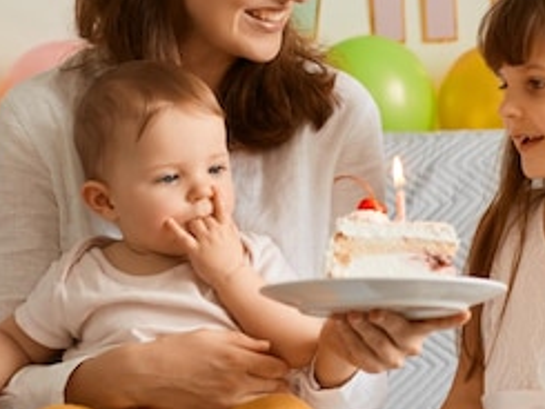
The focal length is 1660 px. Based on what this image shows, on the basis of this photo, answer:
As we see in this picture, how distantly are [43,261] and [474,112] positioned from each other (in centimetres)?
99

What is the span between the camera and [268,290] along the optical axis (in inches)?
55.7

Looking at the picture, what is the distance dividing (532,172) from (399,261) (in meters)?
0.30

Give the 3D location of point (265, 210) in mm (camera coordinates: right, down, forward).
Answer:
(-7, 6, 1899)

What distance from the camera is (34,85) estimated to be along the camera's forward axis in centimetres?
193

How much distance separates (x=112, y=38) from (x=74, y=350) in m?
0.38

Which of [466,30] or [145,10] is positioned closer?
[145,10]

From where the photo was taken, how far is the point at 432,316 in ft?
4.89

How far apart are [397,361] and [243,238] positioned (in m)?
0.31

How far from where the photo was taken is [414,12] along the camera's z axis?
296cm

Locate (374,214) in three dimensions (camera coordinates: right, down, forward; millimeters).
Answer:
(95, 9, 1536)

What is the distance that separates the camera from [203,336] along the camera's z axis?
1.63 metres

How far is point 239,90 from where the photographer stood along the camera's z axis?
6.32 feet

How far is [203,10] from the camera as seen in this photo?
73.4 inches

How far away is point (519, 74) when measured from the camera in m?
1.75

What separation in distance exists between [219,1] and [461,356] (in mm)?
481

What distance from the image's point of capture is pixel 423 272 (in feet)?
4.94

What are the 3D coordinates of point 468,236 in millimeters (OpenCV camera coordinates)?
(284, 47, 2396)

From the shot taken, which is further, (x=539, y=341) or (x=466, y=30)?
(x=466, y=30)

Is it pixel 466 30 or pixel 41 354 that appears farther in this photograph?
pixel 466 30

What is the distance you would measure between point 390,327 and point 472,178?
3.12 ft
